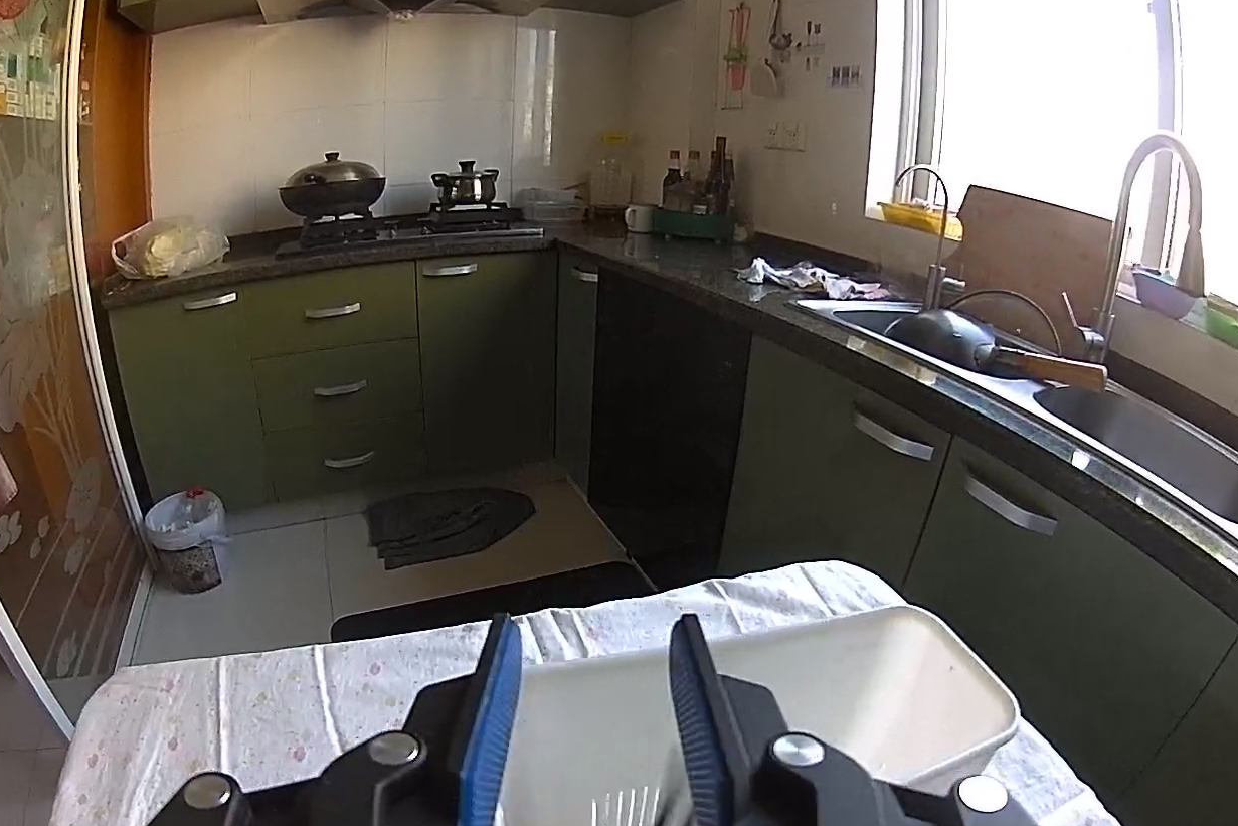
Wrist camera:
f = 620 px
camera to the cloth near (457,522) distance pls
179 cm
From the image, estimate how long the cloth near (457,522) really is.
51 cm
